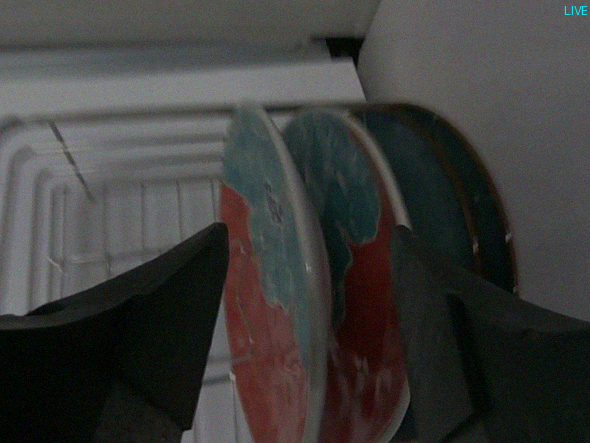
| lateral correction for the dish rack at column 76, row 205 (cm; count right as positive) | -21.5 |
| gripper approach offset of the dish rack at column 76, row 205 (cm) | 14.1 |
